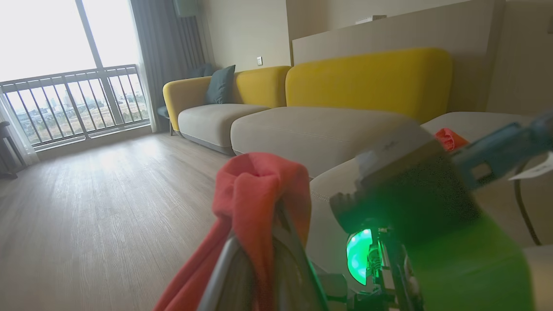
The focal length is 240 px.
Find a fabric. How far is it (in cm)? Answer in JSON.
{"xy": [396, 81], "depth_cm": 123.8}
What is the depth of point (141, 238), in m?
1.11
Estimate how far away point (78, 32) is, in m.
2.80
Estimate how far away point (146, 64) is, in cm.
302.2
